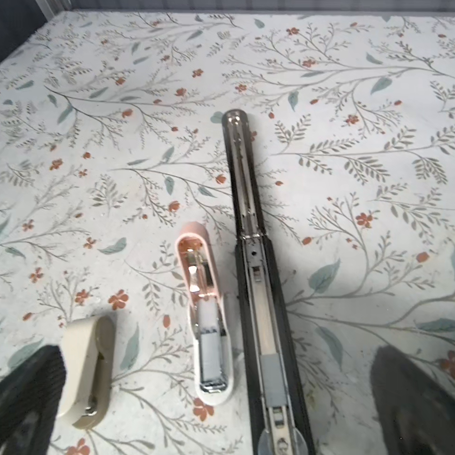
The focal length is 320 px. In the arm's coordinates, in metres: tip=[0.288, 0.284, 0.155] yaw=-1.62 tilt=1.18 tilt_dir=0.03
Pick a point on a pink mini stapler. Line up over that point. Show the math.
Pink mini stapler: pixel (202, 294)
Where the gripper would land: (258, 419)
Error right in the image ~ -0.032 m
Error up in the image ~ 0.068 m
Image right, in the arm's axes = (cos(yaw), sin(yaw)) = (cos(-1.62), sin(-1.62)) = (-0.049, -0.999)
Image up, in the arm's axes = (-sin(yaw), cos(yaw)) = (0.999, -0.049)
Move = error right * image right + error up * image up = -0.032 * (-0.049, -0.999) + 0.068 * (0.999, -0.049) = (0.070, 0.029) m
Target = tip + move = (0.288, 0.284) + (0.070, 0.029) = (0.358, 0.313) m
Length of the move = sqrt(0.070**2 + 0.029**2) = 0.076 m
Lined up before the move (within 0.02 m)? 0.076 >= 0.02, so no
